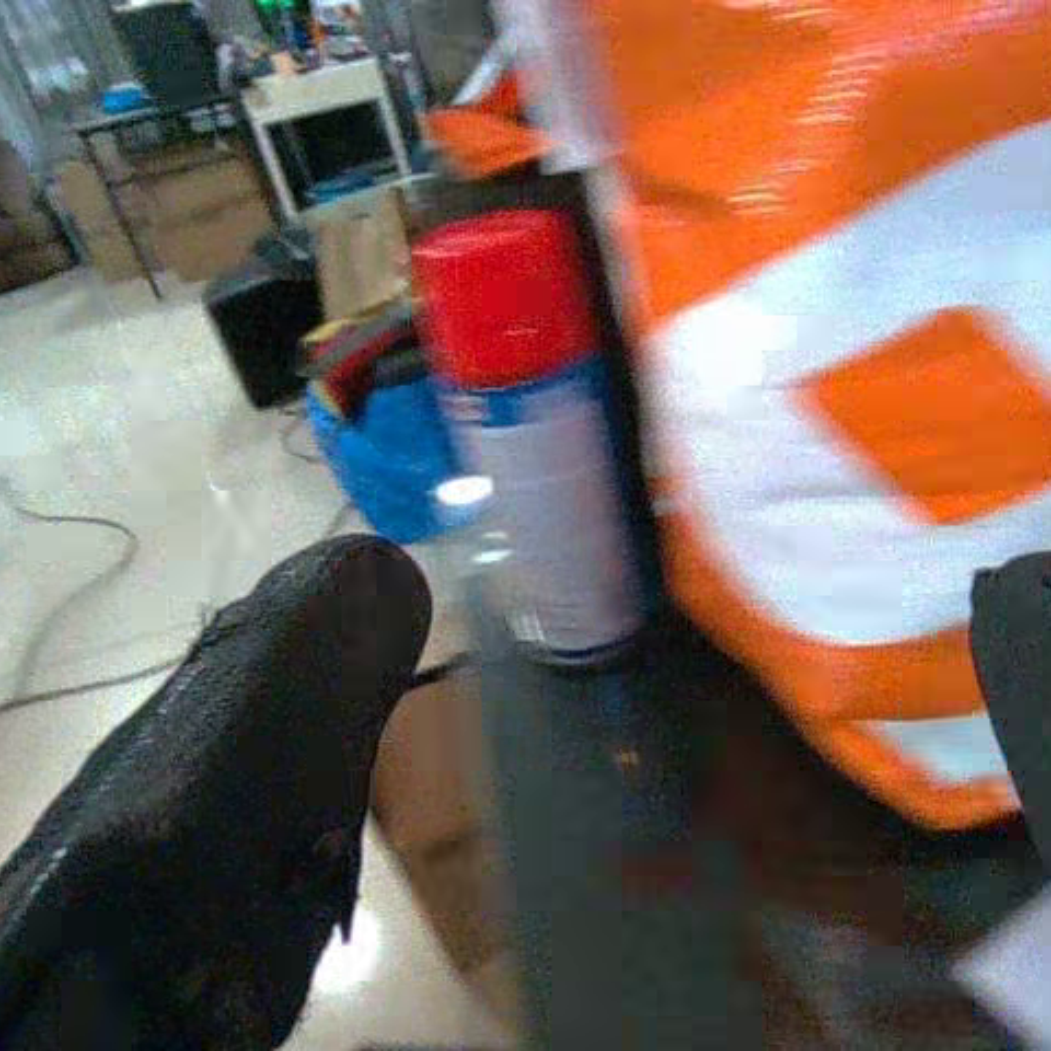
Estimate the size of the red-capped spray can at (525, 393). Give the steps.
Physical span ≈ 20.8 cm
Endpoints: (483, 214), (589, 662)
Span in the image = √((589 - 483)² + (662 - 214)²) = 460 px
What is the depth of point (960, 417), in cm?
23.5
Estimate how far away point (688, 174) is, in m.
0.246
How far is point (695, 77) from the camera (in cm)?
23.0
